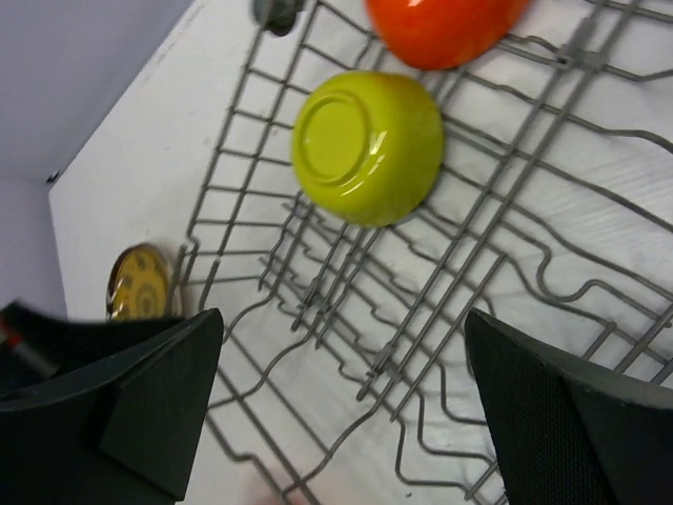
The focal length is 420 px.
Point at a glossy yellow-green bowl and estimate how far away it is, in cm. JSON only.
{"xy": [368, 137], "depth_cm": 25.1}
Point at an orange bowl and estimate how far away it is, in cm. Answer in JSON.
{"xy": [431, 34], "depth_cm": 24.1}
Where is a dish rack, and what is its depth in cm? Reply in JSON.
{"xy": [347, 397], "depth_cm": 33.9}
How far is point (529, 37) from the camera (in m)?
0.242
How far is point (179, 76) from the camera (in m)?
0.484
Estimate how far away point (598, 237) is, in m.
0.229
